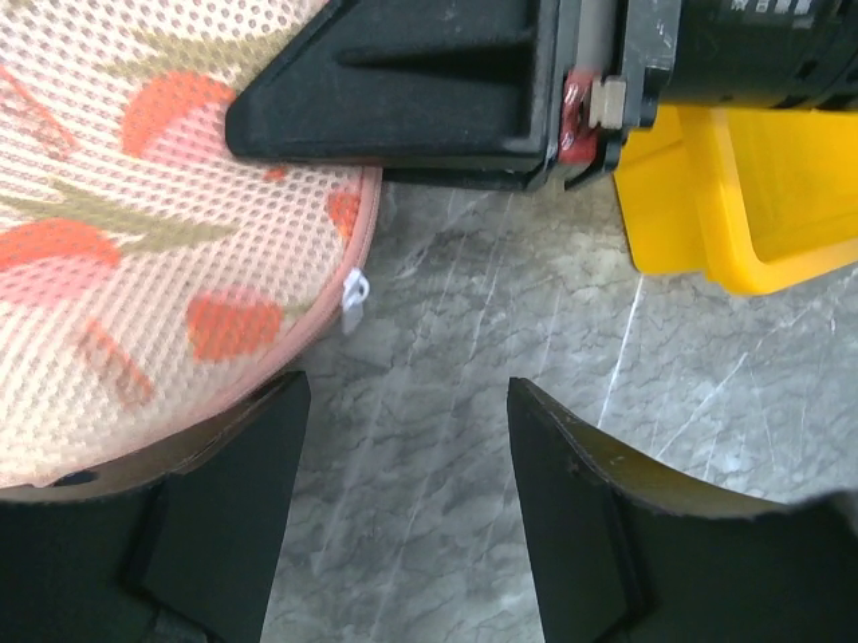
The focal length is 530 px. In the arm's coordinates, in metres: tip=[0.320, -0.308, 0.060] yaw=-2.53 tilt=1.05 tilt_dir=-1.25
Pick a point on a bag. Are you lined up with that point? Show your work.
Bag: at (216, 251)
Going straight down, the gripper lands at: (354, 384)
Gap right in the image ≈ -0.052 m
Gap up in the image ≈ 0.034 m
Image right, in the arm's axes = (cos(yaw), sin(yaw)) = (cos(-2.53), sin(-2.53)) = (-0.819, -0.574)
Image up, in the arm's axes = (-sin(yaw), cos(yaw)) = (0.574, -0.819)
Move = gap right × image right + gap up × image up = -0.052 × (-0.819, -0.574) + 0.034 × (0.574, -0.819) = (0.062, 0.002) m
New position = tip + move = (0.320, -0.308) + (0.062, 0.002) = (0.382, -0.306) m
Length of the move = √(0.062² + 0.002²) = 0.062 m
Lined up (within 0.02 m)? 0.062 ≥ 0.02, so no
